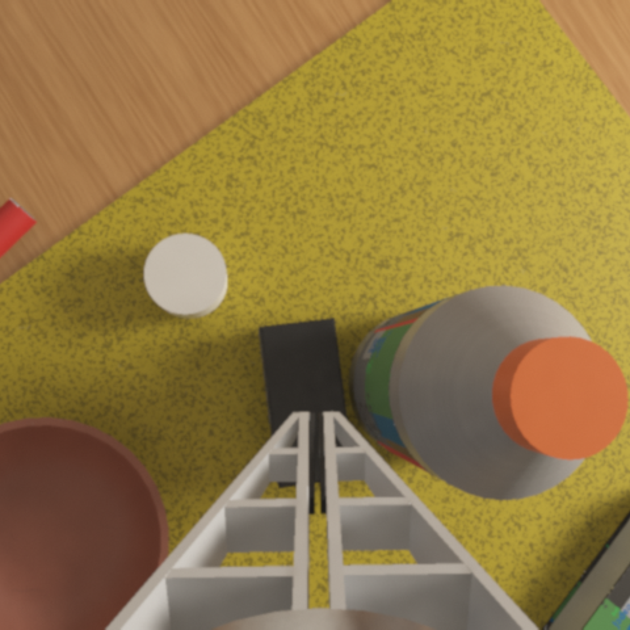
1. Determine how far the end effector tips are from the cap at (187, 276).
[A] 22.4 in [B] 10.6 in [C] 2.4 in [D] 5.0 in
[D]
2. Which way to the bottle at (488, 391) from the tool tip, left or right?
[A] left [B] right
[B]
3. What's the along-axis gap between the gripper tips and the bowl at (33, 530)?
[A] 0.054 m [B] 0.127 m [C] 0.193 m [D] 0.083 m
[D]
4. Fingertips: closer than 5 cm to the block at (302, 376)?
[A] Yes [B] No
[B]
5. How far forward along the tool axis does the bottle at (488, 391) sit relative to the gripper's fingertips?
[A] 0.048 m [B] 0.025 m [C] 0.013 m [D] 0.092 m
[C]
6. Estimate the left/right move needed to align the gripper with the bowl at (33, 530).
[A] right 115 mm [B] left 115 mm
[B]
